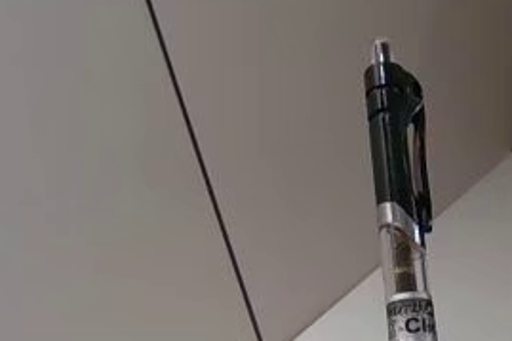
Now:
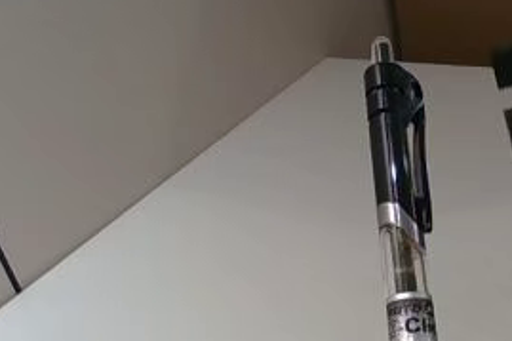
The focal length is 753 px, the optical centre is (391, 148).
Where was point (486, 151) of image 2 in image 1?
out of view
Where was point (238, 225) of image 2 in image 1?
[452, 307]
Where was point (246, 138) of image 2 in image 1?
[446, 227]
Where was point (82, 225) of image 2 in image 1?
[313, 302]
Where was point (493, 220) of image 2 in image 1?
out of view
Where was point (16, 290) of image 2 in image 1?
out of view
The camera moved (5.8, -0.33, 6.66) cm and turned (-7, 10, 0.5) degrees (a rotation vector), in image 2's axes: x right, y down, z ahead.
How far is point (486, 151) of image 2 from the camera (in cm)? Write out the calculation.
Match in image 1: out of view, so can't triangulate
Estimated depth ≈ 63.5 cm
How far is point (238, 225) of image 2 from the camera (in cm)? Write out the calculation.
Match in image 1: (452, 307)
Lens distortion: small
With the camera's turn undone = (452, 307) rotated by (7, -10, -0.5) degrees = (321, 213)
Shift in x = 321 - 238 = 83 px
Pixels from centre = 321 - 391 = -70 px
Depth = (focal length * move right - pixels from centre * move ahead) / shift = (753 * 5.8 - (-70) * 6.66) / 83 = (4367.4 - (-466.2)) / 83 = 4833.6 / 83 = 58.2 cm
